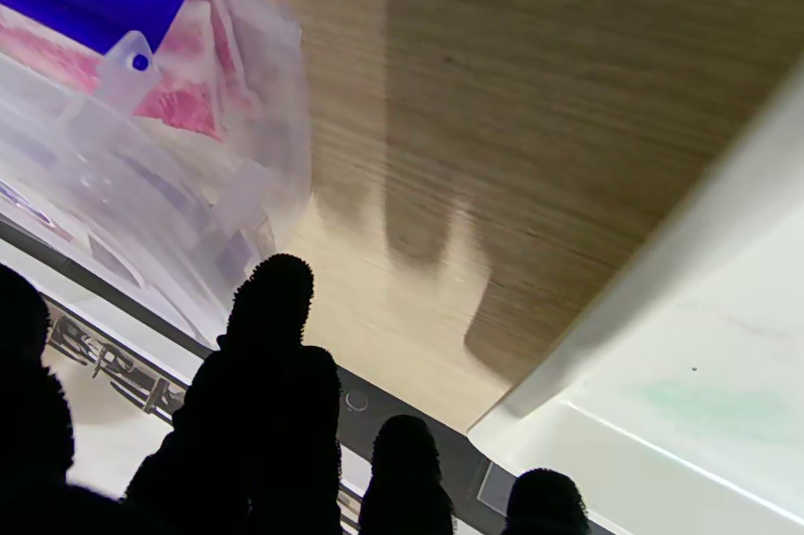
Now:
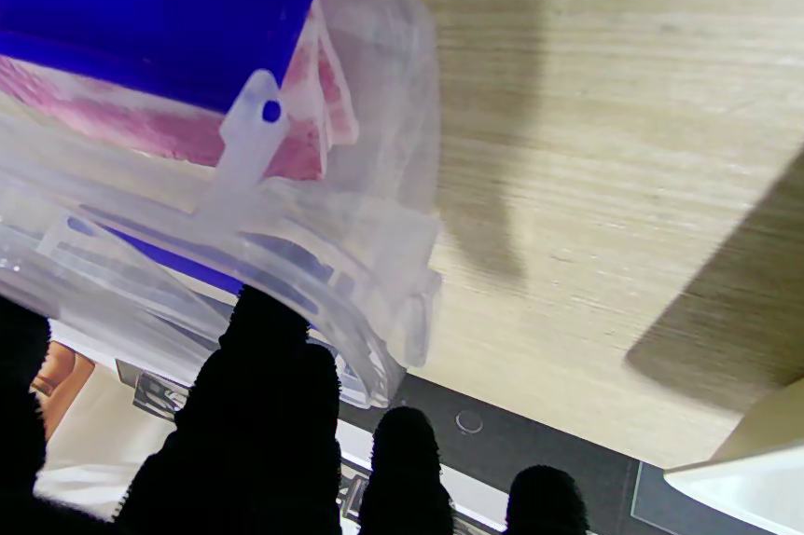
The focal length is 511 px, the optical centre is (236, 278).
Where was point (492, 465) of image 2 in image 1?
[369, 442]
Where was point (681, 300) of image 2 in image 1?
[491, 289]
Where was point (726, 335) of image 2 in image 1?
[523, 323]
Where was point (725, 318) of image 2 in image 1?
[520, 307]
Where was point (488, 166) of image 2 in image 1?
[350, 151]
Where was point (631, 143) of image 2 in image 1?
[440, 146]
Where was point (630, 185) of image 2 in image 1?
[445, 182]
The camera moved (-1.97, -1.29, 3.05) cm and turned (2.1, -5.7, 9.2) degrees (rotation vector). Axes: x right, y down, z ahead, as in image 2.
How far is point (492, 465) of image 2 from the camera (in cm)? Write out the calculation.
Match in image 1: (369, 442)
Lens distortion: small
With the camera's turn undone = (369, 442) rotated by (-2.1, 5.7, -9.2) degrees = (454, 440)
Disparity in x = 454 − 492 = -38 px
Pixels from centre = 454 − 236 = 218 px
Depth = (focal length × move right − pixels from centre × move ahead) / disparity = (511 × (-1.97) − 218 × 3.05) / (-38) = (-1006.67 − 664.9) / (-38) = -1671.57 / (-38) = 44.0 cm
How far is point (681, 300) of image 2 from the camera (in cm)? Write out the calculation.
Match in image 1: (491, 289)
Lens distortion: small
With the camera's turn undone = (491, 289) rotated by (-2.1, 5.7, -9.2) degrees = (558, 261)
Disparity in x = 558 − 681 = -123 px
Pixels from centre = 558 − 236 = 322 px
Depth = (focal length × move right − pixels from centre × move ahead) / disparity = (511 × (-1.97) − 322 × 3.05) / (-123) = (-1006.67 − 982.1) / (-123) = -1988.77 / (-123) = 16.2 cm
